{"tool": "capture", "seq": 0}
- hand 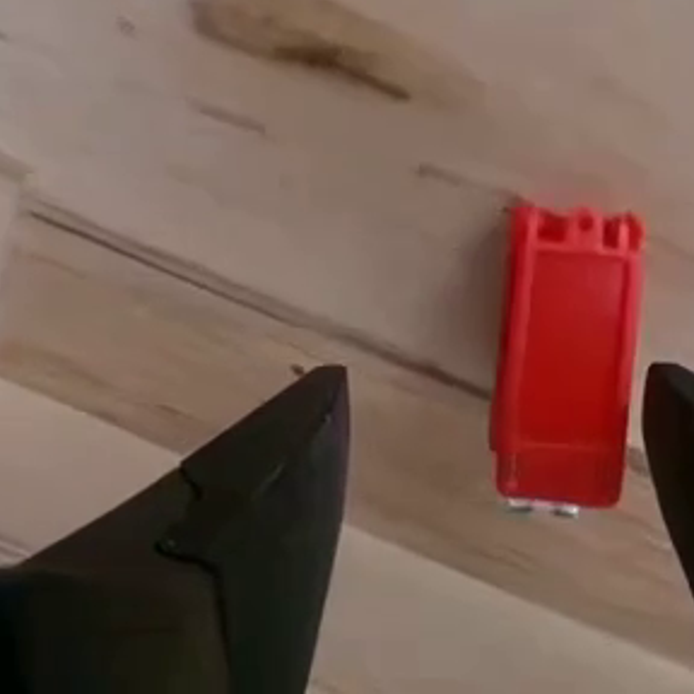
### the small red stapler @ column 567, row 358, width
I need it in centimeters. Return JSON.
{"estimate_cm": 1.9}

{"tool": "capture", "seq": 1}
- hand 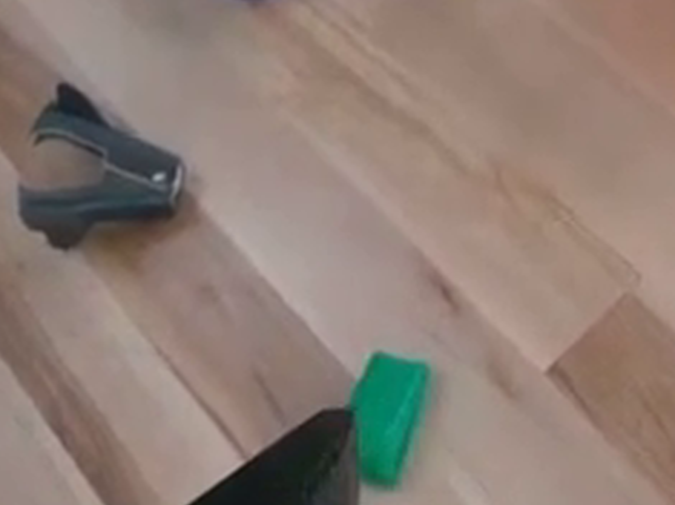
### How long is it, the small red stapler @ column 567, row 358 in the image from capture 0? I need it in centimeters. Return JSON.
{"estimate_cm": 4.5}

